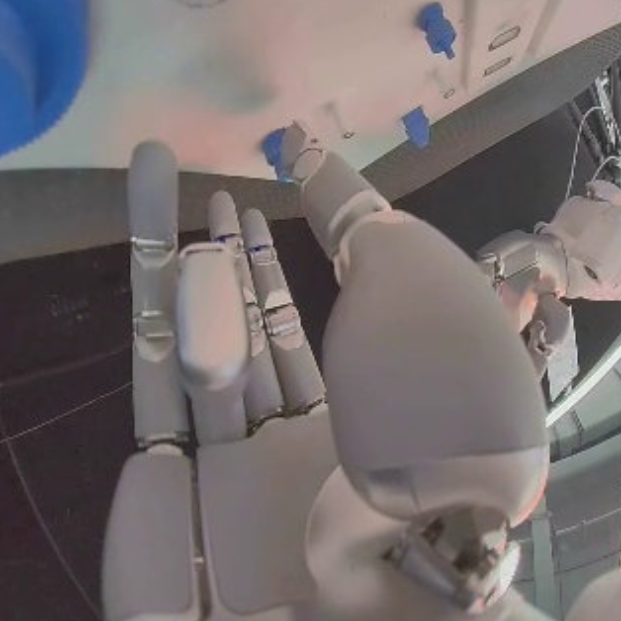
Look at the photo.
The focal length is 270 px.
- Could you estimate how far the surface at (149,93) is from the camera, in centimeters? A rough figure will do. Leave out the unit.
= 8
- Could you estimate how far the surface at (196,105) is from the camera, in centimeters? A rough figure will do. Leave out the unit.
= 10
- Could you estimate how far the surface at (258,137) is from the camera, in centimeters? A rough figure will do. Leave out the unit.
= 14
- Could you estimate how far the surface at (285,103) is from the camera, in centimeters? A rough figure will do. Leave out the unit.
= 12
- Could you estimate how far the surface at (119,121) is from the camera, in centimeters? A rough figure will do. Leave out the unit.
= 8
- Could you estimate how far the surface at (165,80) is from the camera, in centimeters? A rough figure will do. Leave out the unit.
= 8
